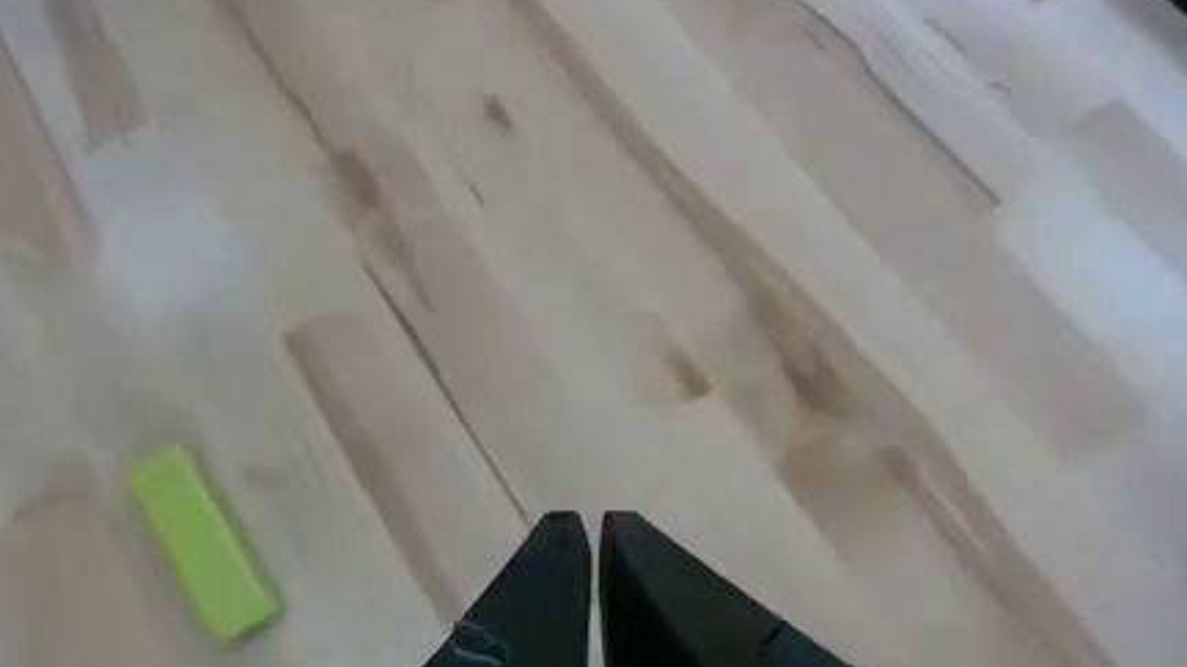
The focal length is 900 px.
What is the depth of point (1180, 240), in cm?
35.0
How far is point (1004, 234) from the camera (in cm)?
35.6
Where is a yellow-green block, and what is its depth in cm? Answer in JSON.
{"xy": [232, 594], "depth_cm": 31.3}
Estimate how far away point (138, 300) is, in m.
0.370
